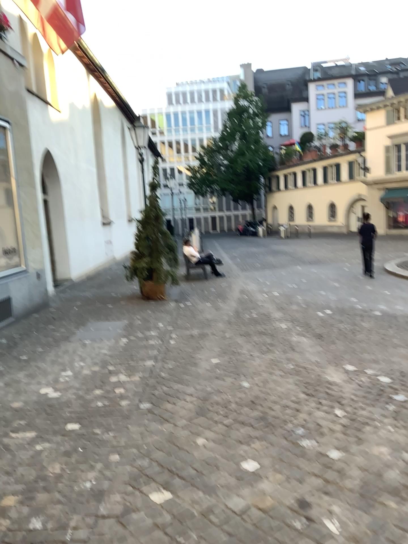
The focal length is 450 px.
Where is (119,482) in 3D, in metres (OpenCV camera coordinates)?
(-0.51, 1.30, 2.72)

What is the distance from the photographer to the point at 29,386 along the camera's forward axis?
4.71 m

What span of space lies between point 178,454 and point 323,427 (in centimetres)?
107

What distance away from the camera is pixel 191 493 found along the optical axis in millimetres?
2562

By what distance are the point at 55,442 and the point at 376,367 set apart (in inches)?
120

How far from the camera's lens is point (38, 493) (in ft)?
8.68

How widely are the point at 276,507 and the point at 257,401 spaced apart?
155 centimetres

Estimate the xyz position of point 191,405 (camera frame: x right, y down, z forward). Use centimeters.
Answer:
(-10, 121, 393)

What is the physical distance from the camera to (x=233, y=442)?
318cm

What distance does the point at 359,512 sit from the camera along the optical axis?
2270mm

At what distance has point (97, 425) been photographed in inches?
142

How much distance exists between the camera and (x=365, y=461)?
2.76 meters

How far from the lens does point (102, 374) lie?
4980mm

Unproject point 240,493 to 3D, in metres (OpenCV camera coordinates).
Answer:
(0.21, 1.27, 2.53)

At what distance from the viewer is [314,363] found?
15.7 feet
